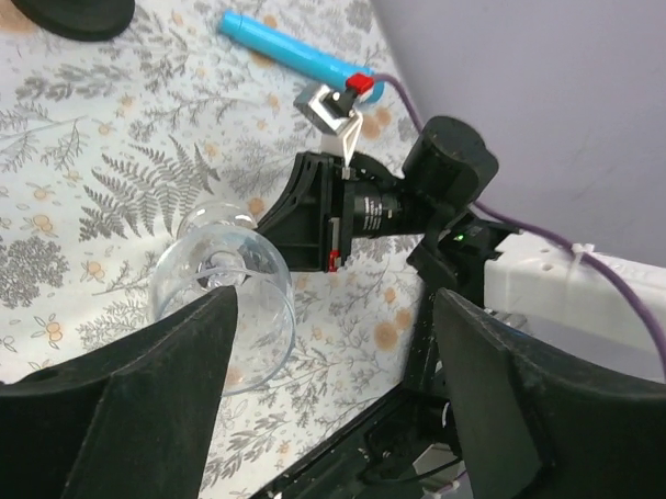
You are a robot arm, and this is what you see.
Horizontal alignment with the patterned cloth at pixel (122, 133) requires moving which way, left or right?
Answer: left
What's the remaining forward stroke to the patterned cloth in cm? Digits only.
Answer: 28.5
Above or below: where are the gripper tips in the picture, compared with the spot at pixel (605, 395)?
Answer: above
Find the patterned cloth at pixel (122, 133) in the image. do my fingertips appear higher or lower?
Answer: lower
